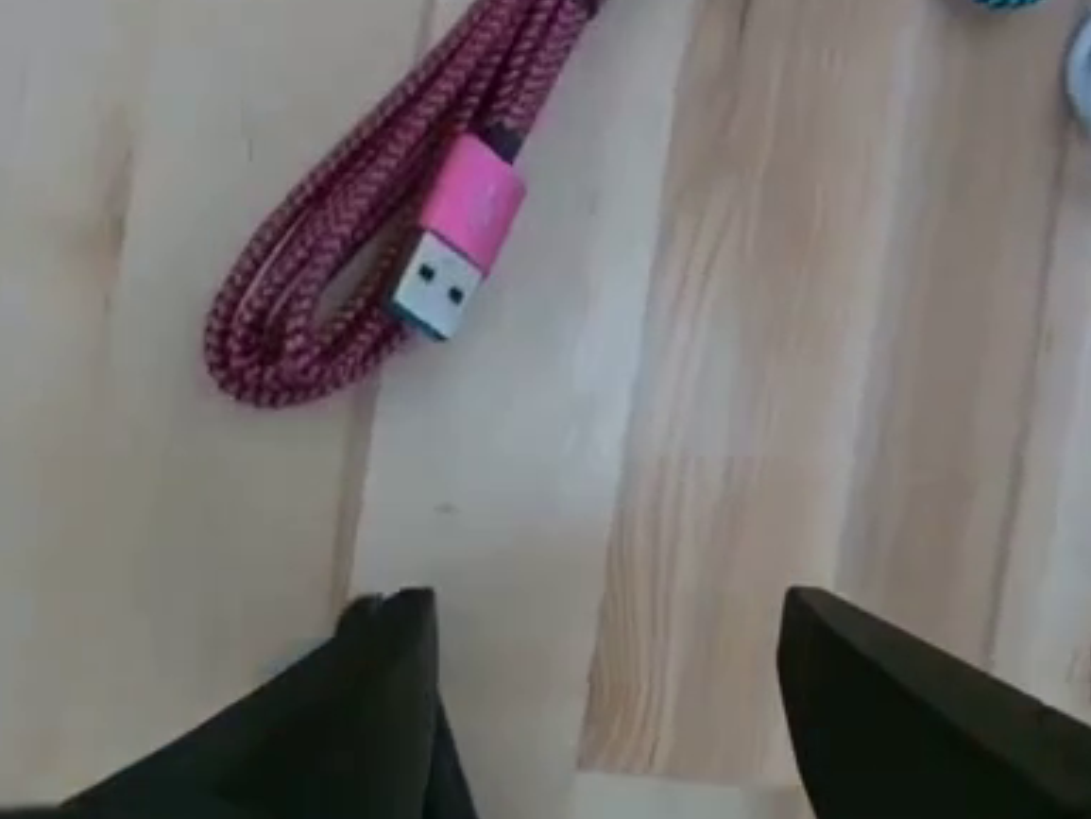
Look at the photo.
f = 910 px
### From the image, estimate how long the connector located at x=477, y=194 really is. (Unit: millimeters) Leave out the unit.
29

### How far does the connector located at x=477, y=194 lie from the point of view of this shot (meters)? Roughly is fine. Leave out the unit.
0.13

